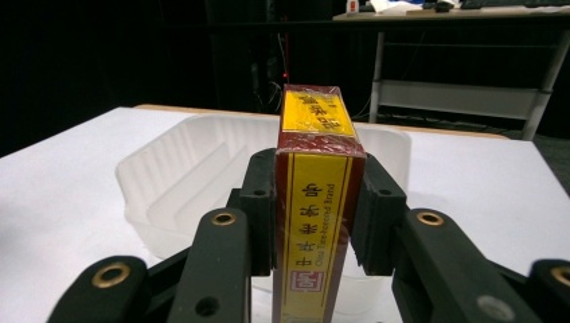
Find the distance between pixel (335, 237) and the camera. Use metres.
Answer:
0.087 m
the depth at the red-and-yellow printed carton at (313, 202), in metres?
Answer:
0.081 m
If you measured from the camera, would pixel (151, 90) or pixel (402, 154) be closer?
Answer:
Pixel (402, 154)
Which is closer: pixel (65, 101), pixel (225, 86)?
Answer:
Pixel (65, 101)
